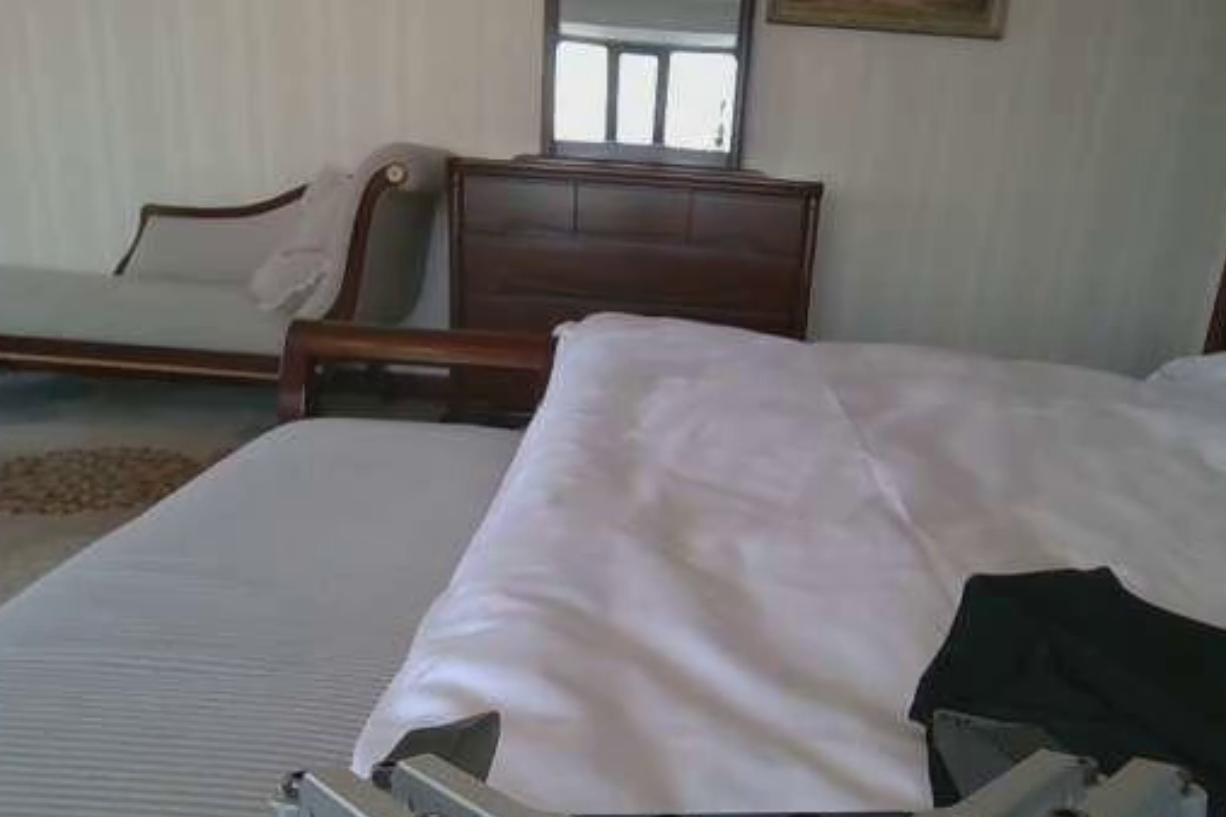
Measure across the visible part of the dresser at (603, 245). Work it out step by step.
Actual size ≈ 110.8 cm
Opposite edges: (452, 243), (814, 250)
Size in pixels = √((814 - 452)² + (250 - 243)²) = 362 px
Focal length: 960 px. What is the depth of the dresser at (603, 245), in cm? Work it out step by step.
Depth = focal length · actual size / size in pixels = 960 · 110.8 / 362 = 293.8 cm
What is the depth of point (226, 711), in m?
0.718
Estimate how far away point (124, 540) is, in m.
1.017
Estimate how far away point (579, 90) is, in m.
3.176
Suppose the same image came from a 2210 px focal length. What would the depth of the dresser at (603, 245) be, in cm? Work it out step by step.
Depth = focal length · actual size / size in pixels = 2210 · 110.8 / 362 = 676.4 cm
